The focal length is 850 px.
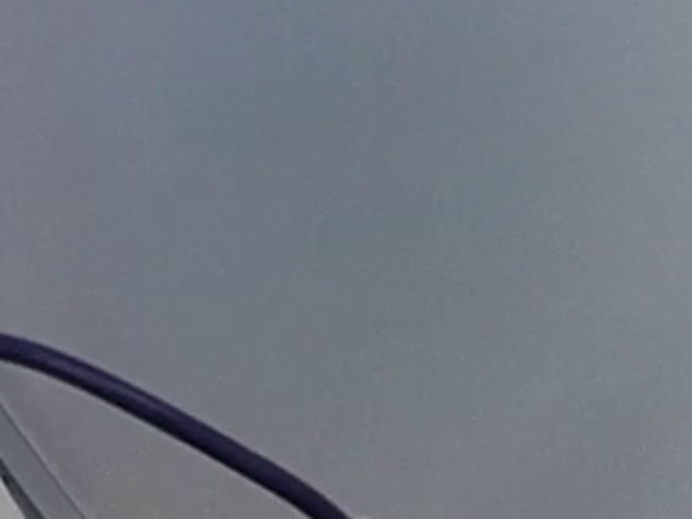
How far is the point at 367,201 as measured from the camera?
28.8 centimetres

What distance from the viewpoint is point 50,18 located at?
37.6 centimetres

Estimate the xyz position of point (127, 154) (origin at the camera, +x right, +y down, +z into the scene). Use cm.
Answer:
(-9.5, -4.4, 36.0)

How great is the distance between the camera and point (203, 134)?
1.080 feet

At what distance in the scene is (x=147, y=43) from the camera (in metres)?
0.34

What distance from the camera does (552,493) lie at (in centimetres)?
27.3

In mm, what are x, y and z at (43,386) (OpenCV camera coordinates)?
(-168, 73, 453)

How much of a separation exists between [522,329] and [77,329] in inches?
9.56

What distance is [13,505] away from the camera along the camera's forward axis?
44.3 cm

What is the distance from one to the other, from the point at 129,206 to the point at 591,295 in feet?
0.68

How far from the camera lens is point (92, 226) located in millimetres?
387

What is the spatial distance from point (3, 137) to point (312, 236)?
0.691 feet

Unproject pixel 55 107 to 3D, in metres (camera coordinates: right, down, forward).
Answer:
(-0.139, -0.069, 0.386)

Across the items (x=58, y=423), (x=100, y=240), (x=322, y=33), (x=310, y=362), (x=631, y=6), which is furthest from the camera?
(x=58, y=423)

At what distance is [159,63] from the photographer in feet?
1.10

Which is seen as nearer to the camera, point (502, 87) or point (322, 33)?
point (502, 87)

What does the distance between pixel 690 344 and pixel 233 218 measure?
0.580ft

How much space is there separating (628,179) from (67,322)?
29.5cm

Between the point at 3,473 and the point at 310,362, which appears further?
the point at 3,473

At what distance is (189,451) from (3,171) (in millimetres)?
177

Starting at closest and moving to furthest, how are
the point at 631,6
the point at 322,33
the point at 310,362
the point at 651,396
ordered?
the point at 631,6
the point at 651,396
the point at 322,33
the point at 310,362

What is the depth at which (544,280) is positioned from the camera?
10.07 inches

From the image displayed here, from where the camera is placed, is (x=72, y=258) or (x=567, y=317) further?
(x=72, y=258)
